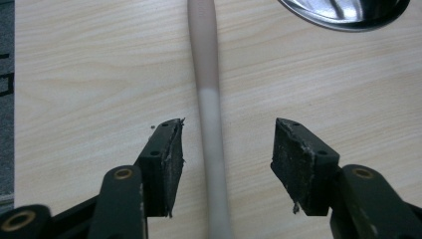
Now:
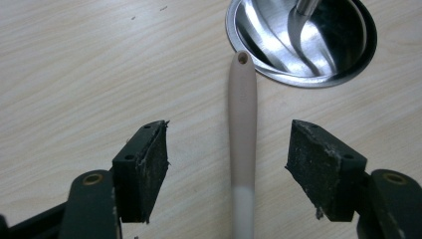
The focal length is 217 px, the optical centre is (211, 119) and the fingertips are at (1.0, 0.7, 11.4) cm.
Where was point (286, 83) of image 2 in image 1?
[311, 21]
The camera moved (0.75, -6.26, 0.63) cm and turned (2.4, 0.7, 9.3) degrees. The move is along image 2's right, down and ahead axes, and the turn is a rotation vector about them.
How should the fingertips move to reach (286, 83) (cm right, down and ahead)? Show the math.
In image 1: (311, 21)
Lens distortion: small
With the camera's turn undone = (311, 21) rotated by (-2.4, -0.7, -9.3) degrees = (290, 18)
Shift in y = 18 − 83 = -65 px
Pixels from centre = 18 − 119 = -101 px
Depth = (focal length × move down − pixels from centre × move ahead) / shift = (217 × (-6.26) − (-101) × 0.63) / (-65) = (-1358.42 − (-63.63)) / (-65) = -1294.79 / (-65) = 19.9 cm
Right of the camera = (x − centre x) × depth / focal length = (286 − 211) × 19.9 / 217 = 6.9 cm
Down from the camera = (y − centre y) × depth / focal length = (83 − 119) × 19.9 / 217 = -3.3 cm
Offset = (right, down, depth) − fingertips = (6.9, -3.3, 19.9) − (1.0, 0.7, 11.4) = (5.9, -4.0, 8.5) cm
Is that point where the fingertips would close? no
